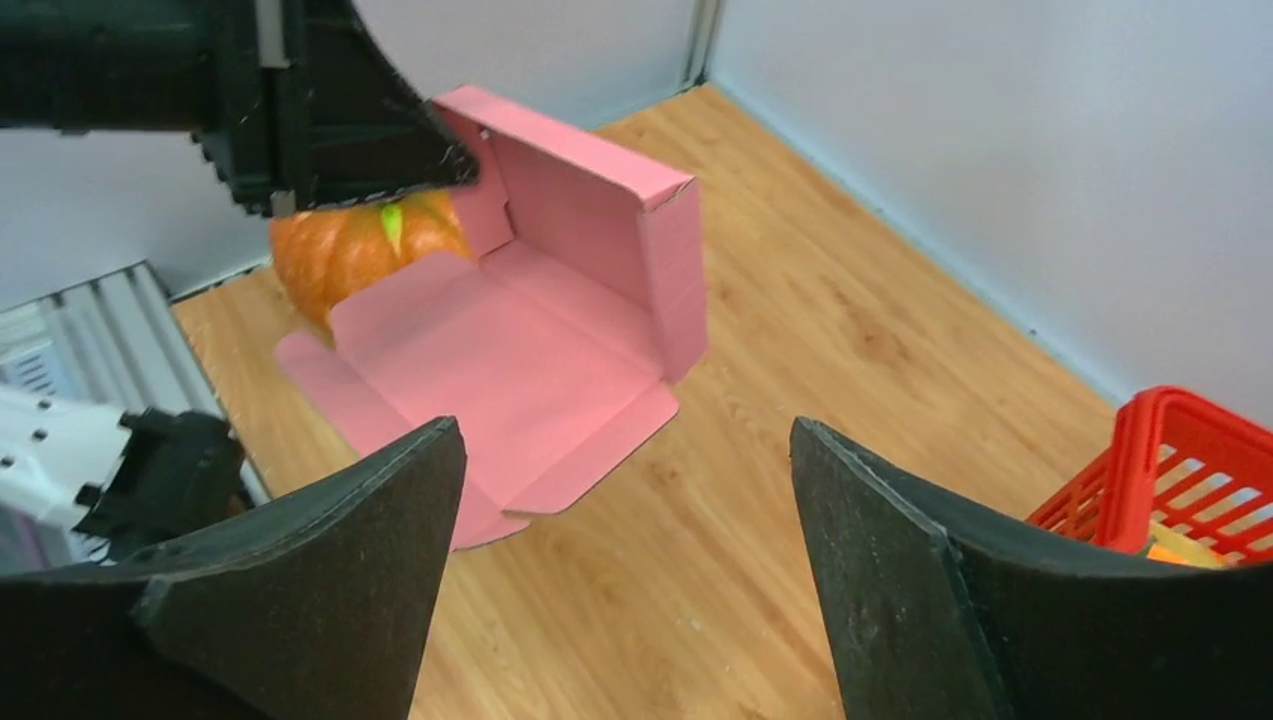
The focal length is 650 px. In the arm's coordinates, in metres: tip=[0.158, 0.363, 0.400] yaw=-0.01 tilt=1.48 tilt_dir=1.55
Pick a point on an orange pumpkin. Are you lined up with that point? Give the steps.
Orange pumpkin: pixel (338, 248)
Spot straight below the gripper: (568, 684)
Offset right in the picture ≈ -0.199 m
Offset up in the picture ≈ 0.285 m
Picture right, in the arm's axes = (cos(yaw), sin(yaw)) = (cos(-0.01), sin(-0.01)) = (1.000, -0.010)
Picture up, in the arm's axes = (-sin(yaw), cos(yaw)) = (0.010, 1.000)
Move = offset right × picture right + offset up × picture up = -0.199 × (1.000, -0.010) + 0.285 × (0.010, 1.000) = (-0.196, 0.287) m
Goal = tip + move = (0.158, 0.363) + (-0.196, 0.287) = (-0.038, 0.650) m
Distance to move = √((-0.196)² + 0.287²) = 0.348 m
Lined up (within 0.02 m)? 0.348 ≥ 0.02, so no
